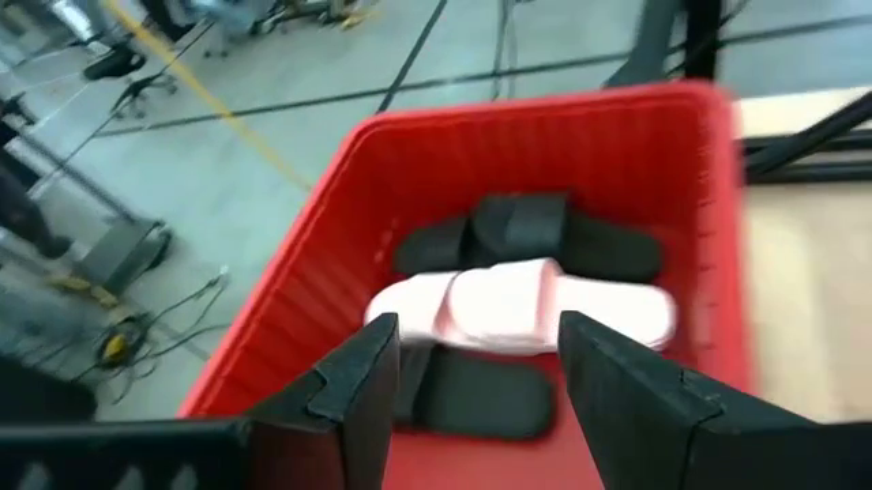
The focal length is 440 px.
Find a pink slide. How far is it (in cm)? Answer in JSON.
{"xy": [488, 311], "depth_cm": 50.9}
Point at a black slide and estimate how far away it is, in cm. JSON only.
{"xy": [468, 395], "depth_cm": 49.2}
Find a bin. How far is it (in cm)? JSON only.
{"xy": [628, 147], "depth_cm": 50.3}
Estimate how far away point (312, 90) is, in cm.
316.6
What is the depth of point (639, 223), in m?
0.57
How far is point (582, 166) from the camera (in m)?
0.54
